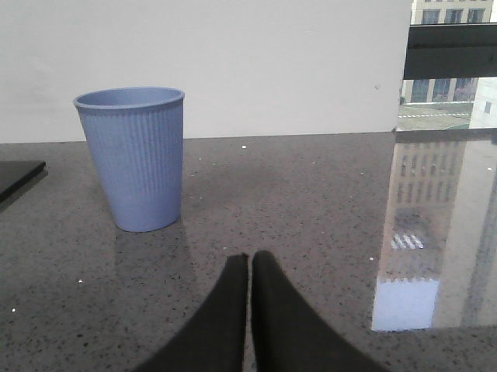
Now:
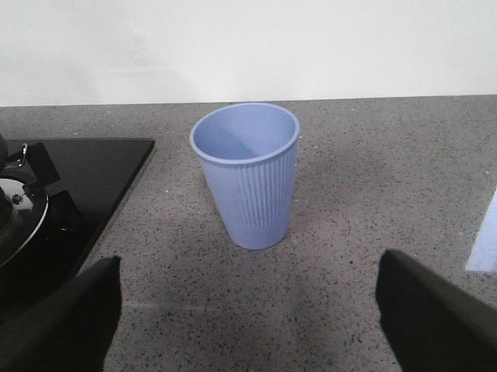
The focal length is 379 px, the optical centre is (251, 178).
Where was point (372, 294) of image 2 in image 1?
[259, 252]
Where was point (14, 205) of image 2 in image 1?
out of view
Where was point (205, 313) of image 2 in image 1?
[76, 283]
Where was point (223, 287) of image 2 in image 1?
[101, 261]
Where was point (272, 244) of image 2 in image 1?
[161, 225]
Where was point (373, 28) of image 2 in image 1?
[261, 72]
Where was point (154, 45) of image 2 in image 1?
[56, 81]
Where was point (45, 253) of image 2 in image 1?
out of view
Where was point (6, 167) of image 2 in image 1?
out of view
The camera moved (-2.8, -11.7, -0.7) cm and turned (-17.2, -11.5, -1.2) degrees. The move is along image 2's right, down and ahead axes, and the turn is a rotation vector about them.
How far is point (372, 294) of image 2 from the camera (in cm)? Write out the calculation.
In image 1: (259, 252)
Lens distortion: small
With the camera's turn undone = (259, 252) rotated by (17.2, 11.5, 1.2) degrees = (336, 138)
Shift in y = 138 − 294 = -156 px
Pixels from centre = 138 − 178 = -40 px
Depth = (focal length × move down − pixels from centre × move ahead) / shift = (379 × (-11.7) − (-40) × (-0.7)) / (-156) = (-4434.3 − 28) / (-156) = -4462.3 / (-156) = 28.6 cm
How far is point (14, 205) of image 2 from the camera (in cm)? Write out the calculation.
In image 1: out of view, so can't triangulate
Estimated depth ≈ 39.8 cm
